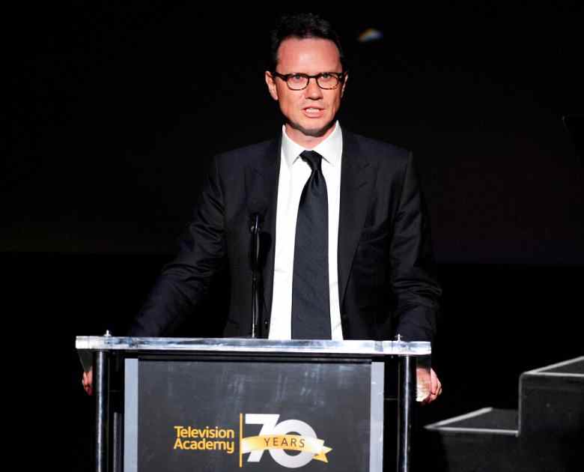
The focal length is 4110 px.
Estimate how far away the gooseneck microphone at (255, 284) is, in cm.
757.5
